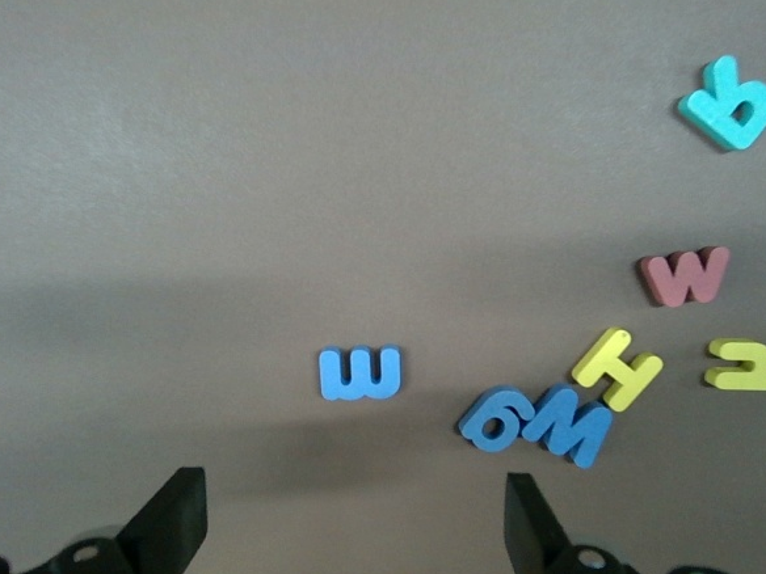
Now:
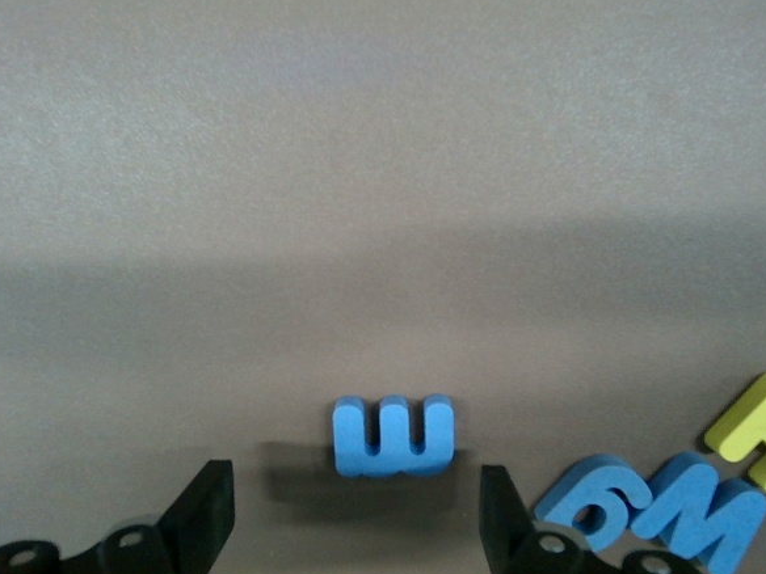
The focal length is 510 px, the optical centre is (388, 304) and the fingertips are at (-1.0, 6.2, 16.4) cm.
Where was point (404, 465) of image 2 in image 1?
[367, 391]
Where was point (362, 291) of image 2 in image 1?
[338, 275]
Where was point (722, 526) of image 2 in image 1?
[582, 431]
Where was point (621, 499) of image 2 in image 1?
[514, 414]
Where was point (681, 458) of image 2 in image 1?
[555, 386]
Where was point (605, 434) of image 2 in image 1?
[503, 370]
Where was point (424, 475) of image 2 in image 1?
[381, 397]
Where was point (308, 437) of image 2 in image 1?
[302, 373]
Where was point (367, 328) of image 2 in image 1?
[342, 300]
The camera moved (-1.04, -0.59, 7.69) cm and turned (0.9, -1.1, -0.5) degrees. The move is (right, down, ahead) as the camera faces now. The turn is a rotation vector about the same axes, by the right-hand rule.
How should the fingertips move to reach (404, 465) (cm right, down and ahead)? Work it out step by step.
Match in image 1: (367, 391)
Lens distortion: small
Corrected for the turn = (367, 391) rotated by (-0.9, 1.1, 0.5) degrees = (376, 399)
Disparity in y = 399 - 465 = -66 px
Pixels from centre = 399 - 304 = 95 px
Depth = (focal length × move down - pixels from centre × move ahead) / disparity = (510 × (-0.59) - 95 × 7.69) / (-66) = (-300.9 - 730.55) / (-66) = -1031.45 / (-66) = 15.6 cm
Right of the camera = (x - centre x) × depth / focal length = (404 - 388) × 15.6 / 510 = 0.5 cm
Down from the camera = (y - centre y) × depth / focal length = (465 - 304) × 15.6 / 510 = 4.9 cm
Offset = (right, down, depth) - fingertips = (0.5, 4.9, 15.6) - (-1.0, 6.2, 16.4) = (1.5, -1.3, -0.8) cm
Would the fingertips close on that exact spot? maybe
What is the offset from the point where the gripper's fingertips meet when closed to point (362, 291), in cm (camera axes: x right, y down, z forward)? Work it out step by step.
Match in image 1: (338, 275)
Lens distortion: small
Corrected for the turn = (338, 275) rotated by (-0.9, 1.1, 0.5) degrees = (348, 283)
Disparity in x = 348 - 362 = -14 px
Pixels from centre = 348 - 388 = -40 px
Depth = (focal length × move right - pixels from centre × move ahead) / disparity = (510 × (-1.04) - (-40) × 7.69) / (-14) = (-530.4 - (-307.6)) / (-14) = -222.8 / (-14) = 15.9 cm
Right of the camera = (x - centre x) × depth / focal length = (362 - 388) × 15.9 / 510 = -0.8 cm
Down from the camera = (y - centre y) × depth / focal length = (291 - 304) × 15.9 / 510 = -0.4 cm
Offset = (right, down, depth) - fingertips = (-0.8, -0.4, 15.9) - (-1.0, 6.2, 16.4) = (0.2, -6.6, -0.5) cm
Would the fingertips close on that exact spot? no
